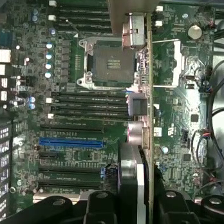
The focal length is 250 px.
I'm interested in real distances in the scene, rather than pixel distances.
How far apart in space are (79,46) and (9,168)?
203 mm

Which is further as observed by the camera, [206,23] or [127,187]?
[206,23]

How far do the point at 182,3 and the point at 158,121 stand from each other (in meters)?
0.172

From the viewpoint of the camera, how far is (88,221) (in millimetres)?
86

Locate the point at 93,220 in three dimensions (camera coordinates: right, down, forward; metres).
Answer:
(-0.006, 0.036, 0.087)

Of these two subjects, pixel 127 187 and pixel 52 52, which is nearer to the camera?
pixel 127 187

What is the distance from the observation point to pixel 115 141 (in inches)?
14.56

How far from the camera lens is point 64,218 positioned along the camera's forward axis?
0.322 feet

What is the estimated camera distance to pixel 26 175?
0.380m

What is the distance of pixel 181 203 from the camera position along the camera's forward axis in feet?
0.333

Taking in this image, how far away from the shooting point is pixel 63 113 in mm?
366

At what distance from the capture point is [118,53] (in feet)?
1.175

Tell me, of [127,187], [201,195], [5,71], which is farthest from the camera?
[201,195]

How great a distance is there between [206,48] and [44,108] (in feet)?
0.818

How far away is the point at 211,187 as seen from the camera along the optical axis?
369 millimetres

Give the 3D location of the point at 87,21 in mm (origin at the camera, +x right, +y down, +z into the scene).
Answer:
(-34, -130, 356)

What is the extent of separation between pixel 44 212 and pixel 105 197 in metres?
0.025

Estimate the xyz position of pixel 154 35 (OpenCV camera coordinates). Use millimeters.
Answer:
(61, -109, 355)

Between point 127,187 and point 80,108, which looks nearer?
point 127,187

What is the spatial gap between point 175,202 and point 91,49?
28.8 cm

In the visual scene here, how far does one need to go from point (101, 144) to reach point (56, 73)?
12.0 centimetres

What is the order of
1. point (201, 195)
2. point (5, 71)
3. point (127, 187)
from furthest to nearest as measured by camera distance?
point (201, 195) > point (5, 71) > point (127, 187)

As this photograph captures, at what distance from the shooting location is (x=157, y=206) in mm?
106
